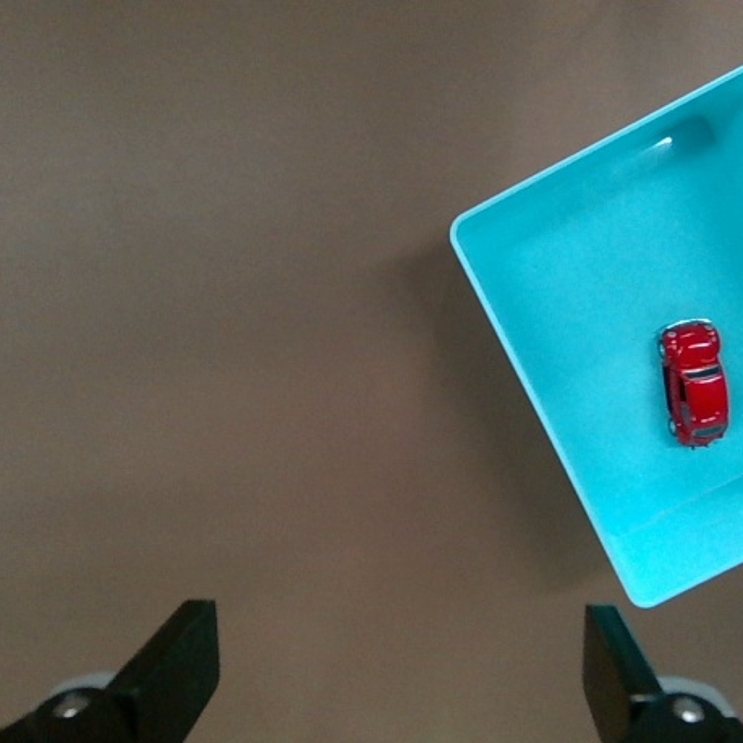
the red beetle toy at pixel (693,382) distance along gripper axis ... 34.3cm
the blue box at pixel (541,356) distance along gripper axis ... 37.3cm
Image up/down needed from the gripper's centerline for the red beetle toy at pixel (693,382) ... Up
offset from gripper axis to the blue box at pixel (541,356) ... 9.4cm to the right, then 4.6cm up
